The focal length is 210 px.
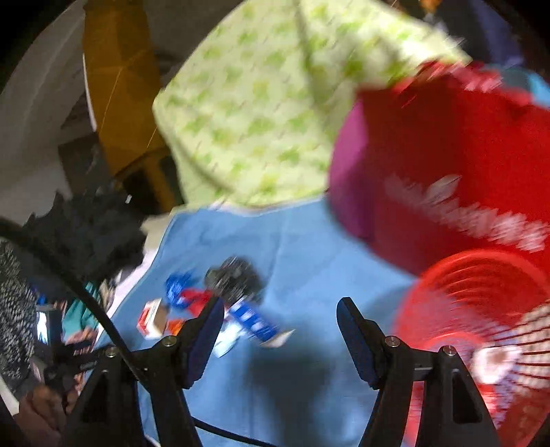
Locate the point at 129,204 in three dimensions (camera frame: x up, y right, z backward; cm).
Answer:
(22.2, -87.6, -100.1)

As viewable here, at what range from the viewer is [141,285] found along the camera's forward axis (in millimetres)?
619

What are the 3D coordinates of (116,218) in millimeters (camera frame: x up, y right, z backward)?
(117, -791, -804)

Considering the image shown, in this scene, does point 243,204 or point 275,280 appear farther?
point 243,204

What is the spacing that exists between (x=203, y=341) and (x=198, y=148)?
1.109 metres

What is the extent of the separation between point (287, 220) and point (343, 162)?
11.32 inches

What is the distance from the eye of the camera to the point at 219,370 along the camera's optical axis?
0.292 metres

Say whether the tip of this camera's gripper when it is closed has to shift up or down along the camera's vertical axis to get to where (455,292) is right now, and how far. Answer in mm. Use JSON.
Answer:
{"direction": "down", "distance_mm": 24}

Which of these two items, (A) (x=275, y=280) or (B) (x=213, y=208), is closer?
(A) (x=275, y=280)

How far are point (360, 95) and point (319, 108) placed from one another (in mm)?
685

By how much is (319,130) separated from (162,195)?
0.904 metres

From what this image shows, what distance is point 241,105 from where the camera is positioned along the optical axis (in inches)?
35.54

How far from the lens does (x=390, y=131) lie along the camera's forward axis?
0.214 m

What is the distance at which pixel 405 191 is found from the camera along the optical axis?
0.808 feet

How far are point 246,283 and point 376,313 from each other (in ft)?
0.772

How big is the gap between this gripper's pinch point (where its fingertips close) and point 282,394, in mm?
203

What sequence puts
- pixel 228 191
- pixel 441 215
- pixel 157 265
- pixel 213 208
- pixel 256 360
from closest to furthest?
1. pixel 441 215
2. pixel 256 360
3. pixel 157 265
4. pixel 213 208
5. pixel 228 191

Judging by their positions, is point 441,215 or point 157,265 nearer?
point 441,215

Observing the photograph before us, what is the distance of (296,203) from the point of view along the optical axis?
31.71 inches

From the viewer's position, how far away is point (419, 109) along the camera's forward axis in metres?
0.151

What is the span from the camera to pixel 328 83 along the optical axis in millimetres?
615

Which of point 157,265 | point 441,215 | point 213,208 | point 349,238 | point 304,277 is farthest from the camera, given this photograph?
point 213,208

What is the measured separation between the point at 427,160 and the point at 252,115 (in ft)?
3.155

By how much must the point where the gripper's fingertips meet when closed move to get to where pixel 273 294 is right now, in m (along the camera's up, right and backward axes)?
(-0.068, -0.011, -0.284)

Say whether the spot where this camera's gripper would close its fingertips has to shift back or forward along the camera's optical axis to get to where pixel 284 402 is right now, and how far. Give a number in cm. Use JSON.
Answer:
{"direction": "forward", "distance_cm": 9.6}

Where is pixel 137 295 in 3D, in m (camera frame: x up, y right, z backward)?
(-0.176, -0.464, -0.569)

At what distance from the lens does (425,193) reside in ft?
0.701
